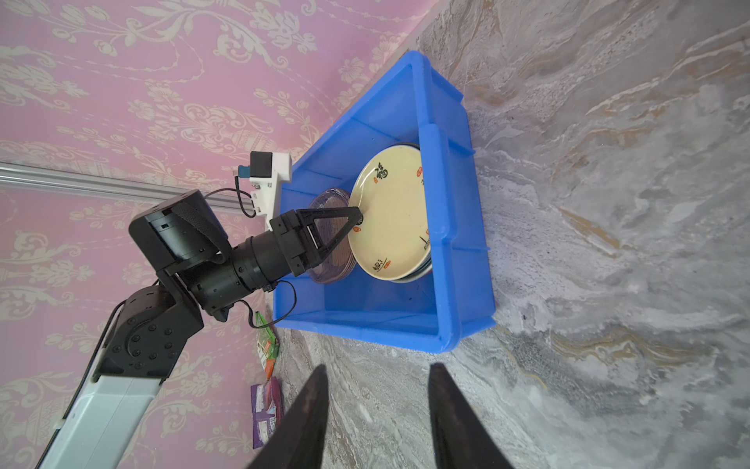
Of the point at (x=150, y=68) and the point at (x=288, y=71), the point at (x=288, y=71) is lower.
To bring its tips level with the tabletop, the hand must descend 20 cm.
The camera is 26 cm above the tabletop.
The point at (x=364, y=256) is 5 cm above the tabletop.
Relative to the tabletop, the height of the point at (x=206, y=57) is 22 cm.
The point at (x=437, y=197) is 10 cm above the tabletop.
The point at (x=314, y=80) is 7 cm above the tabletop.
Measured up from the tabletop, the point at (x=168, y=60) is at 27 cm.
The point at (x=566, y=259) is 0 cm above the tabletop.
